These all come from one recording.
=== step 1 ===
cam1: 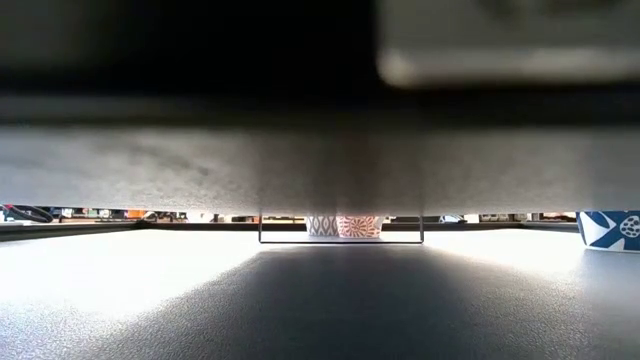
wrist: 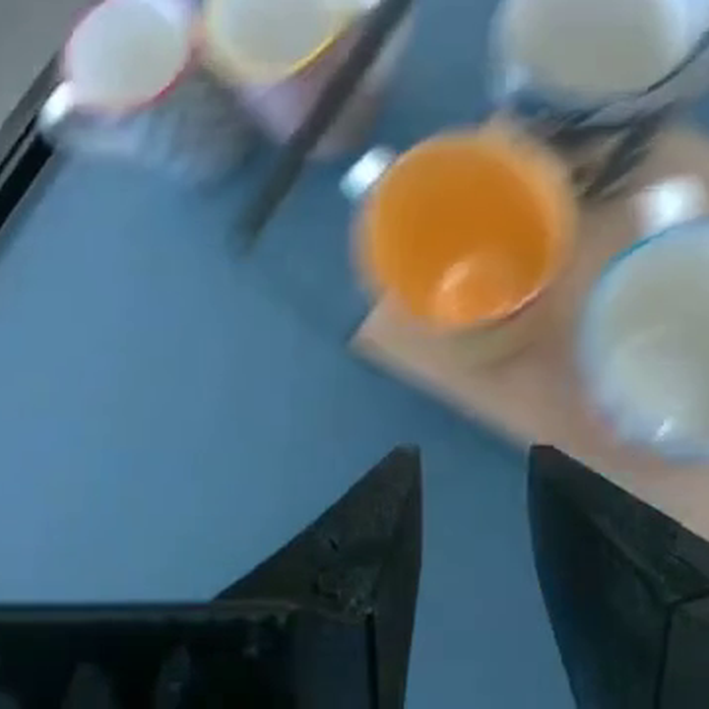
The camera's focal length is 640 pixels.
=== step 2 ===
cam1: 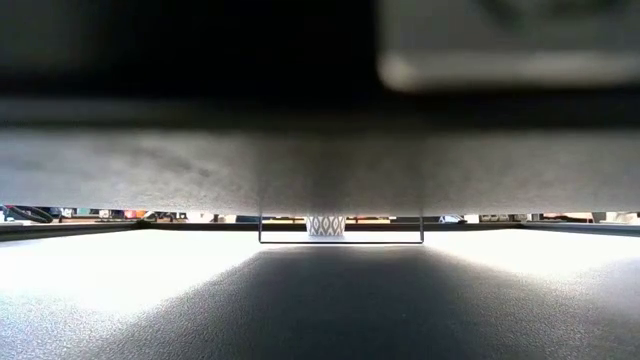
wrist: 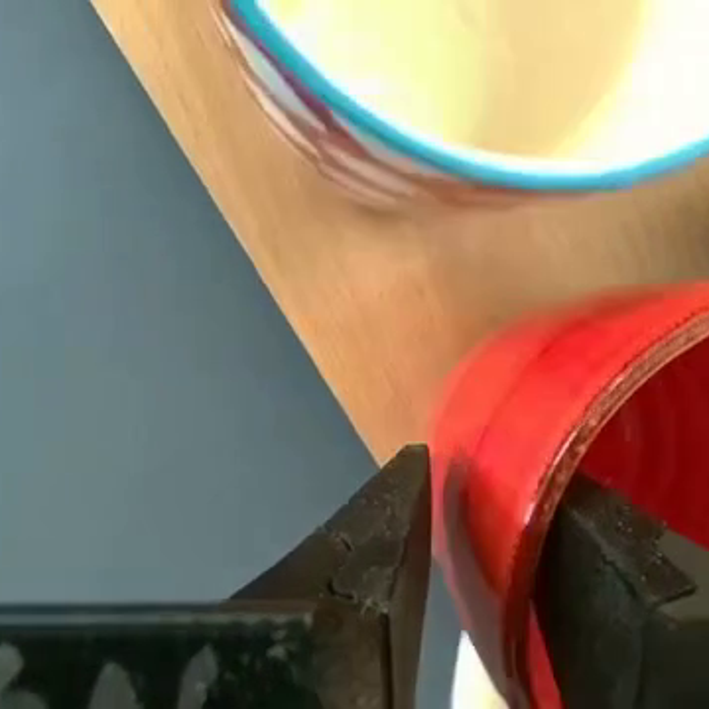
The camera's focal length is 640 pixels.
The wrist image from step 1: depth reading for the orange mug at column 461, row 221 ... 267mm
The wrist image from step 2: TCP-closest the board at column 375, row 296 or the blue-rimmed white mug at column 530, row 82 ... The board
